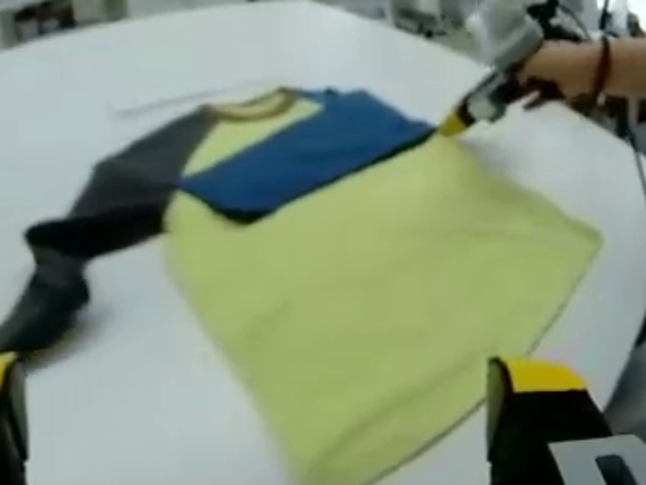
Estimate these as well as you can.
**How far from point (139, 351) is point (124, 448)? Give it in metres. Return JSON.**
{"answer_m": 0.067}

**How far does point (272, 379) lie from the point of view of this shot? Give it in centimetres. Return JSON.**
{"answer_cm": 22.8}

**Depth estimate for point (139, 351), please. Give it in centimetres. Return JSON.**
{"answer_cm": 22.6}

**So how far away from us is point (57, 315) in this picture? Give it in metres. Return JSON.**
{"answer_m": 0.210}

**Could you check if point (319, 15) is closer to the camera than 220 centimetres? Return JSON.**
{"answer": true}

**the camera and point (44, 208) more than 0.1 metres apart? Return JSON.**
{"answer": true}

